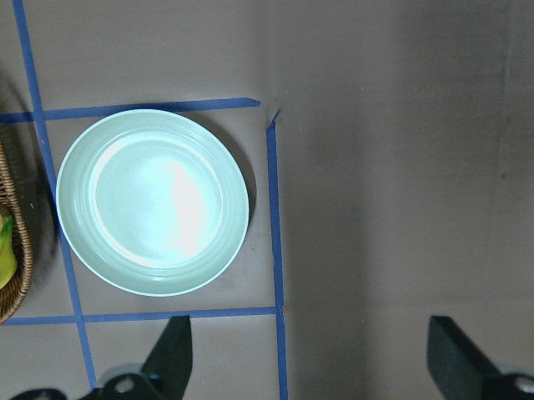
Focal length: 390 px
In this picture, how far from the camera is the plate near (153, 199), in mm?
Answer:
416
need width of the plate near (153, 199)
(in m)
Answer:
0.195
